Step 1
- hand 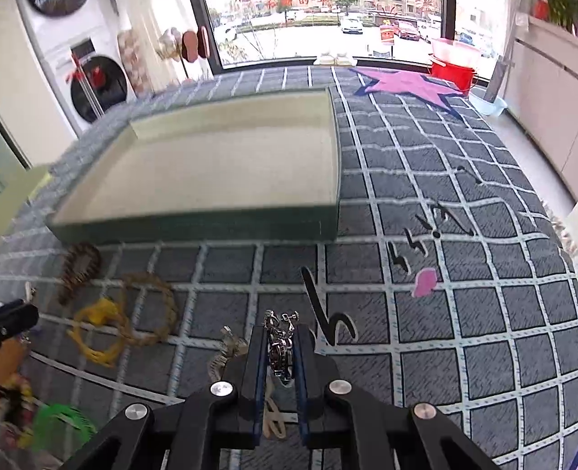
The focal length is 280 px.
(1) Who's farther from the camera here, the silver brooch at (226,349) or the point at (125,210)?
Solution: The point at (125,210).
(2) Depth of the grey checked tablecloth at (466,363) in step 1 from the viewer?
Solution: 12.6 cm.
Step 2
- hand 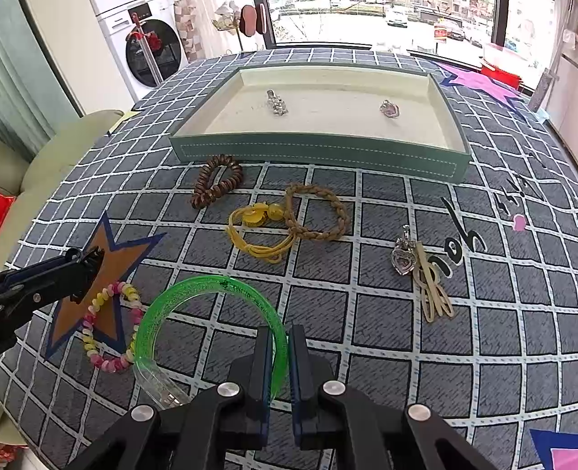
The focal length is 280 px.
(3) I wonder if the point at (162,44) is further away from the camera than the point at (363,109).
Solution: Yes.
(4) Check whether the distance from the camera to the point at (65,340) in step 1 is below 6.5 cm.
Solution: No.
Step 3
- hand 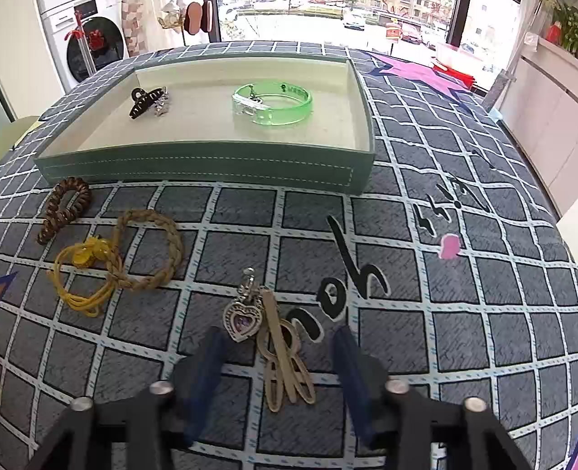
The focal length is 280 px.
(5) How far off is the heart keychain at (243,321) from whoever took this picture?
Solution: 12.4 cm.
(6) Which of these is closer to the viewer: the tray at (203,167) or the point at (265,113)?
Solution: The tray at (203,167).
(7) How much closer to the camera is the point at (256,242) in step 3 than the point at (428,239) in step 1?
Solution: 2.9 cm.
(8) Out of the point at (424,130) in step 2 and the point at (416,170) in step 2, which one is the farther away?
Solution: The point at (424,130) in step 2.
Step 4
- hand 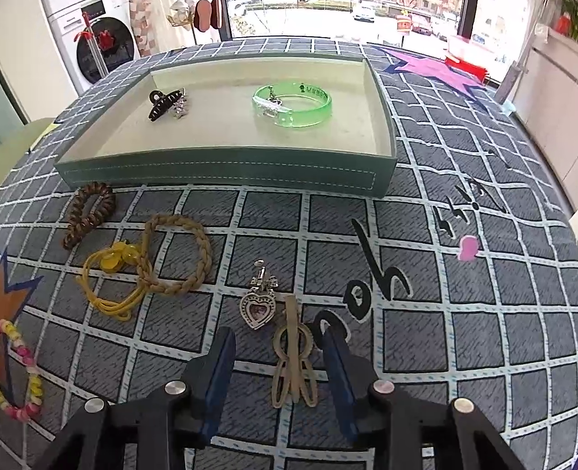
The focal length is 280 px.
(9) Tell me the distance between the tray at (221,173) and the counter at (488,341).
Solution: 20.0 cm.
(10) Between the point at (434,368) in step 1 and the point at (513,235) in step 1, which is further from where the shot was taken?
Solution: The point at (513,235) in step 1.
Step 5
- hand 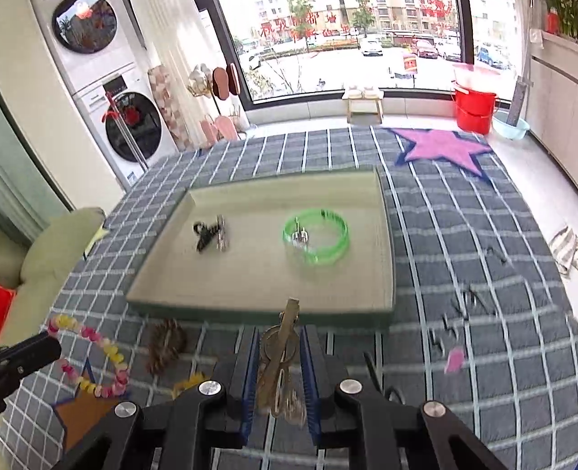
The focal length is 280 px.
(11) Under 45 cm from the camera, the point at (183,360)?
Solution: Yes.
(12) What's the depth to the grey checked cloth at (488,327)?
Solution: 19.8 cm.
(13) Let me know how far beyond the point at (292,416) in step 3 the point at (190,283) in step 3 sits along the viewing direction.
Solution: 3.8 cm.
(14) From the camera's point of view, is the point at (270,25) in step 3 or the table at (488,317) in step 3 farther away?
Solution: The point at (270,25) in step 3.
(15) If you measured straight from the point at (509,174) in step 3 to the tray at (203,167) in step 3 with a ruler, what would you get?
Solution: 29.6 cm.
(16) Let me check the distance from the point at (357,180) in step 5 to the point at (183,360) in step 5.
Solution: 29.9 cm.
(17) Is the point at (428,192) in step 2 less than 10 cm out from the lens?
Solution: No.
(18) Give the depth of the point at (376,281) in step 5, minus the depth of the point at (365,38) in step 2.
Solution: -138.4 cm.
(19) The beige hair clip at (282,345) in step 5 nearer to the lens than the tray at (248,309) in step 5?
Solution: Yes.
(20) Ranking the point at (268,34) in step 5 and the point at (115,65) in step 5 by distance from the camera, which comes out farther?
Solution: The point at (268,34) in step 5.
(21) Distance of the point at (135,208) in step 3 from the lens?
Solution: 17.1 cm.
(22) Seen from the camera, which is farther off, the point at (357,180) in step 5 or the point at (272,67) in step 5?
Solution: The point at (272,67) in step 5.
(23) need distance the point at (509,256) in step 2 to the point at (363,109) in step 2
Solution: 22.8 cm.
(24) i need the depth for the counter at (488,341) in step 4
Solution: 12.1 cm.
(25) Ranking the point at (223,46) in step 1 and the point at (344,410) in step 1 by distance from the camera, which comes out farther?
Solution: The point at (223,46) in step 1.
